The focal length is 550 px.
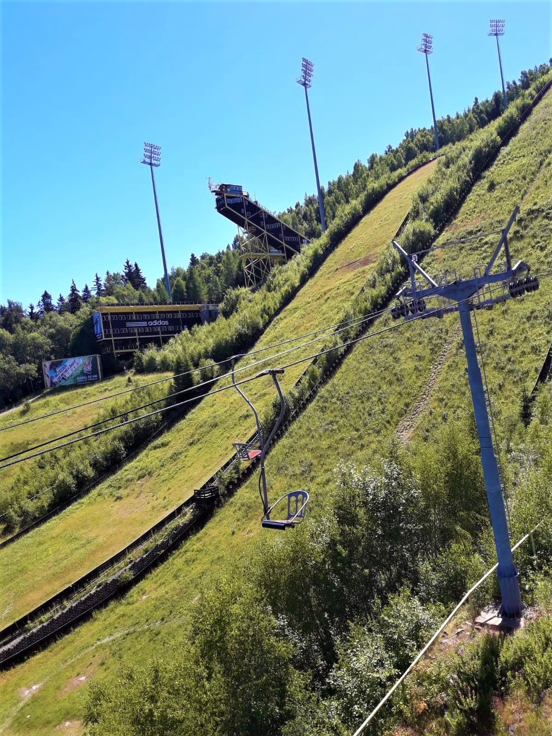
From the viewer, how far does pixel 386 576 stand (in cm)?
2255

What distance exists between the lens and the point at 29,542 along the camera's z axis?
44.0 meters

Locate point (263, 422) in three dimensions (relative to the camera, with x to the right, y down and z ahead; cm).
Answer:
(-95, 415, 4184)

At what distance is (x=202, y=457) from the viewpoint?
1719 inches

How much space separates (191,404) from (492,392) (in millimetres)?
32516

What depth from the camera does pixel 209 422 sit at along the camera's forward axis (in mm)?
49281

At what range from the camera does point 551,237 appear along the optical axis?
41844 mm

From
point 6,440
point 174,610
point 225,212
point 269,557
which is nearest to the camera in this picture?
point 269,557

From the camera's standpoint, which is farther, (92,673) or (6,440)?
(6,440)

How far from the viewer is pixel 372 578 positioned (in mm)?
22547

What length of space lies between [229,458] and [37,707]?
19054 mm

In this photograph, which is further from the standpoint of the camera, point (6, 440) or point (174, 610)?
point (6, 440)

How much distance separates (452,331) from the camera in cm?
4028

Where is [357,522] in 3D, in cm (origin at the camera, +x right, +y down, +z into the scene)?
(344, 650, 2336)

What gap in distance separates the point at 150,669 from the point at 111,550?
20.2 meters

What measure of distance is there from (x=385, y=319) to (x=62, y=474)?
31.7 meters

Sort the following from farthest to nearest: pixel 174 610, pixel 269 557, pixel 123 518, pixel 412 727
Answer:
pixel 123 518 > pixel 174 610 > pixel 269 557 > pixel 412 727

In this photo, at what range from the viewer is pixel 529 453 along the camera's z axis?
23.1m

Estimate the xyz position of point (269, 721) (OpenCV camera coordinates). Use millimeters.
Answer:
(-193, 11024, 17281)

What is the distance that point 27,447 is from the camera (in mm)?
59688

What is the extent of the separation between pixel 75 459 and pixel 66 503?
4664 millimetres

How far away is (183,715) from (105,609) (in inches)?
680
